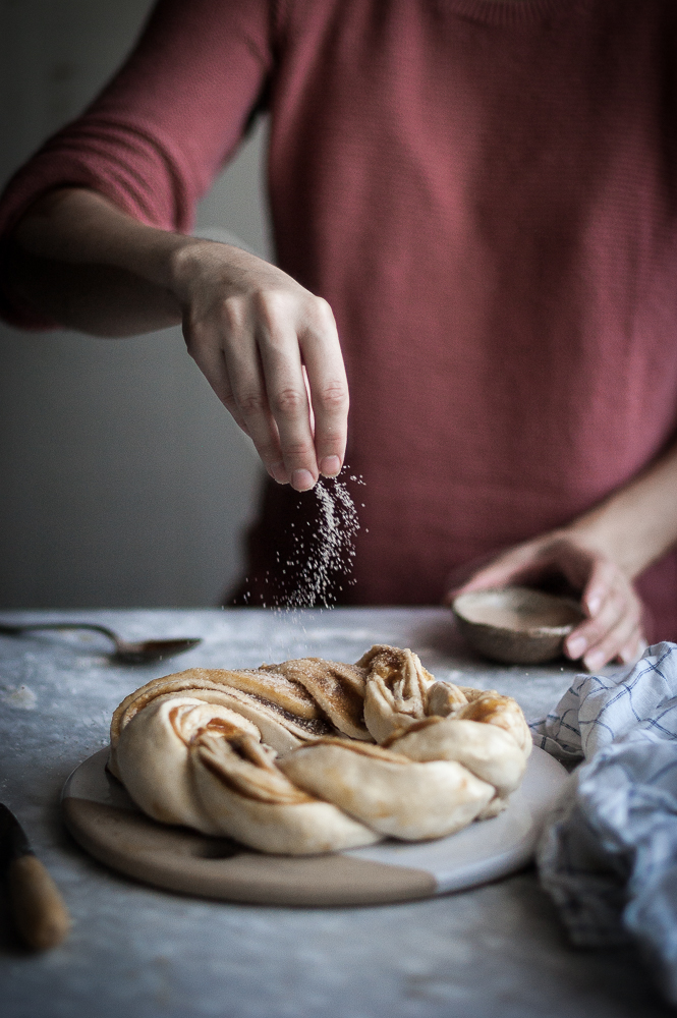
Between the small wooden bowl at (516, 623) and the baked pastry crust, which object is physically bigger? The baked pastry crust
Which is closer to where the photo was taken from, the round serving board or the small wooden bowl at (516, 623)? The round serving board
